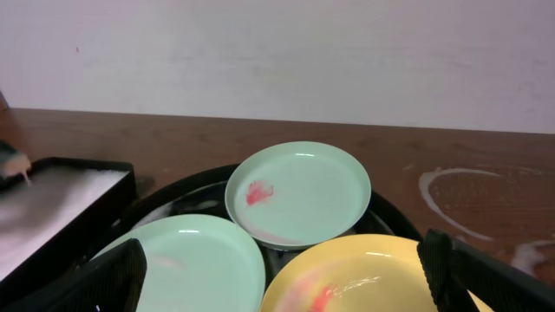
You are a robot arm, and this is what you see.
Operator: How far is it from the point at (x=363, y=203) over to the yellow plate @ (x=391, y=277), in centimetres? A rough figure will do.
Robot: ~9 centimetres
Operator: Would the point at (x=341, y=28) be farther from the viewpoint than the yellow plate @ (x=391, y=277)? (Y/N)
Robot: Y.
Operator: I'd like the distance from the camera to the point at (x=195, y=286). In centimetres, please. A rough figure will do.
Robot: Somewhere near 27 centimetres.
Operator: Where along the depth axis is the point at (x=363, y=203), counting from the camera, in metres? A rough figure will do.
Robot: It's roughly 0.33 metres from the lens.
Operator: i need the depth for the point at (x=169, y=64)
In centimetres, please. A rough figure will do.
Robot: I'd estimate 64 centimetres.
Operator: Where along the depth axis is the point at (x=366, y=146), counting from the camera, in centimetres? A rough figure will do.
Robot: It's about 51 centimetres away.
